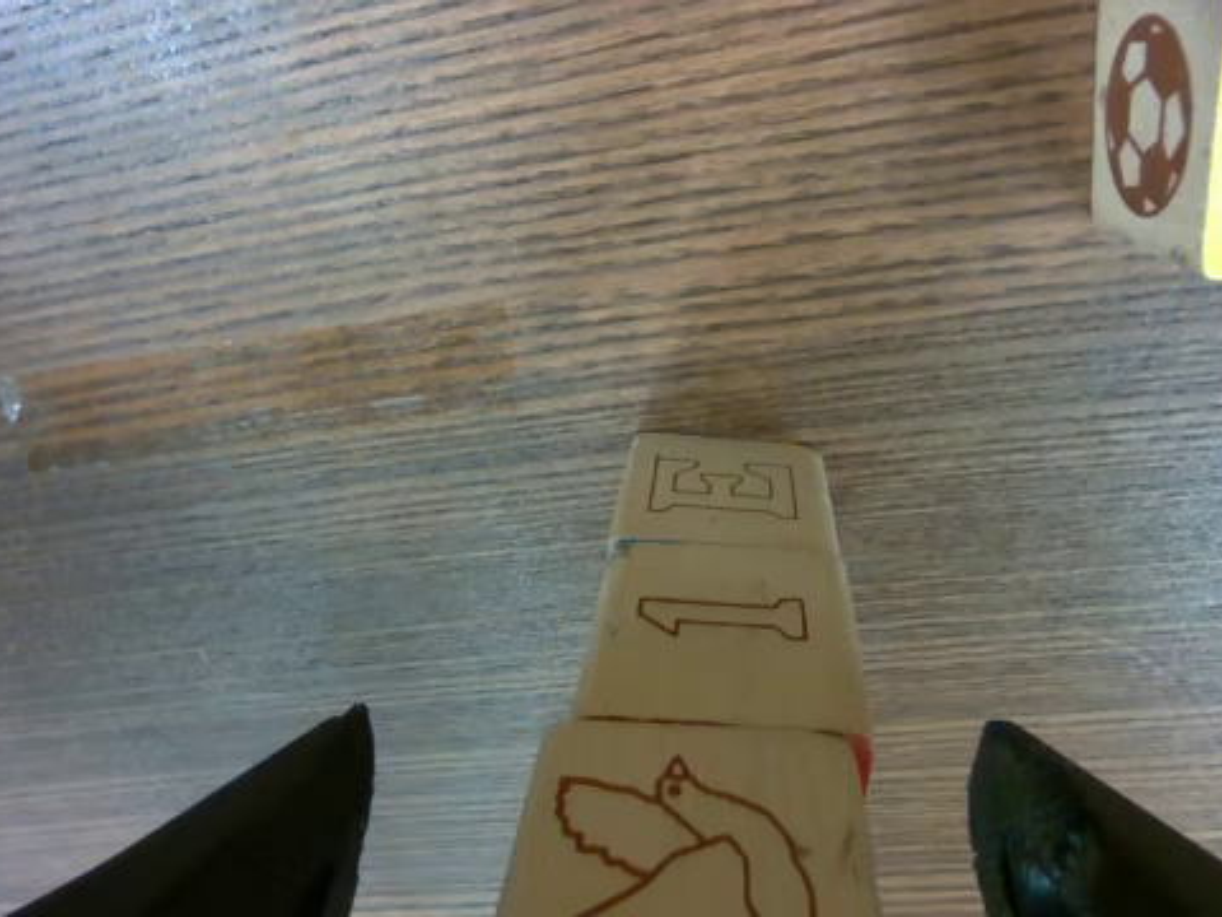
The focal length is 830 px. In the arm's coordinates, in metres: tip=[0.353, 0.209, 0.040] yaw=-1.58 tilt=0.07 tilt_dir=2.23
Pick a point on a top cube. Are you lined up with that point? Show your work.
Top cube: at (716, 492)
Going straight down, the gripper lands at: (690, 524)
Error right in the image ≈ 0.004 m
Error up in the image ≈ 0.016 m
Image right, in the arm's axes = (cos(yaw), sin(yaw)) = (cos(-1.58), sin(-1.58)) = (-0.009, -1.000)
Image up, in the arm's axes = (-sin(yaw), cos(yaw)) = (1.000, -0.009)
Move = error right × image right + error up × image up = 0.004 × (-0.009, -1.000) + 0.016 × (1.000, -0.009) = (0.016, -0.004) m
Goal = tip + move = (0.353, 0.209) + (0.016, -0.004) = (0.369, 0.205) m
Length of the move = √(0.016² + (-0.004)²) = 0.016 m
Lined up (within 0.02 m)? 0.016 < 0.02, so yes
